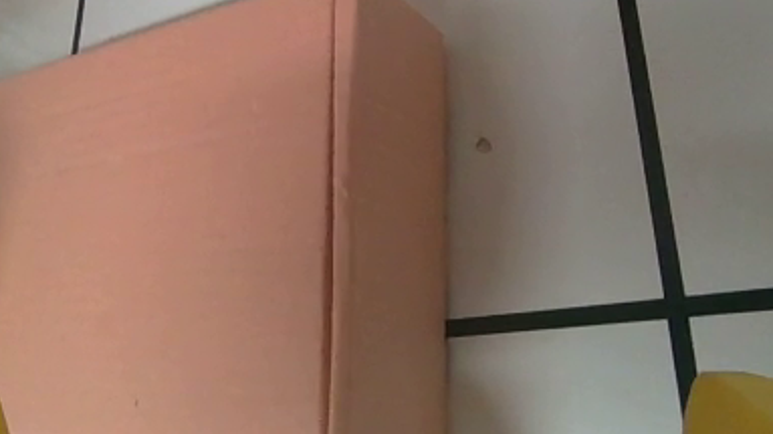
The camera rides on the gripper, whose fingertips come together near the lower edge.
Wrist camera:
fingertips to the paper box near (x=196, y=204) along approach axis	0.084 meters
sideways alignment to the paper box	Left: 0.031 meters
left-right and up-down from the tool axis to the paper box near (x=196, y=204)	Left: 0.031 meters / down: 0.023 meters
